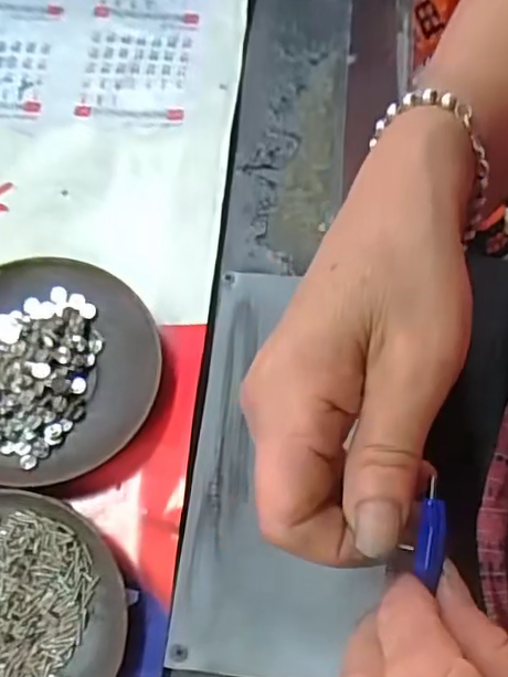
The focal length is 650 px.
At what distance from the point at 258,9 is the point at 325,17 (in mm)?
40

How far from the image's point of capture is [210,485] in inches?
11.62

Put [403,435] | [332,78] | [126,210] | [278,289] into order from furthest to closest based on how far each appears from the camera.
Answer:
[332,78] > [126,210] > [278,289] > [403,435]

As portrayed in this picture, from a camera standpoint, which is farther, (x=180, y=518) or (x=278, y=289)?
(x=278, y=289)

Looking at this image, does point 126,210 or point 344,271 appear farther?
point 126,210

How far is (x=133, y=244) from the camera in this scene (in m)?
0.362

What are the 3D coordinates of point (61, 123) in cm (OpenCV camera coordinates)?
(-10.6, -11.3, 40.7)

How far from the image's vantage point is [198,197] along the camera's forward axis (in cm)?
37.7

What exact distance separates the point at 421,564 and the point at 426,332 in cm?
6.7

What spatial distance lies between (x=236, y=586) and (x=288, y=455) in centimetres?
12.4

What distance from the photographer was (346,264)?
0.639 ft

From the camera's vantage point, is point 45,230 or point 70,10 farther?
point 70,10

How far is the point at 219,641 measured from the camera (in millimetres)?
262

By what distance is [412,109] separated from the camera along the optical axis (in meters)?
0.240

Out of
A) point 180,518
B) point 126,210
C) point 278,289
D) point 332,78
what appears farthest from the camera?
point 332,78

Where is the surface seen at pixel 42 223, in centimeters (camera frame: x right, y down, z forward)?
(-11.2, -5.5, 37.7)

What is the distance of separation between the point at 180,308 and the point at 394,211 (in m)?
0.162

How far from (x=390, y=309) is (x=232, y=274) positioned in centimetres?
17.1

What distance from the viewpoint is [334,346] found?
0.593 ft

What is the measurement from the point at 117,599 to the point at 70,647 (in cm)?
2.9

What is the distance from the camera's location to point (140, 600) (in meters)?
0.278

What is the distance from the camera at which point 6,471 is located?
299 millimetres

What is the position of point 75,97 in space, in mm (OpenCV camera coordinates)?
(-99, -129, 415)
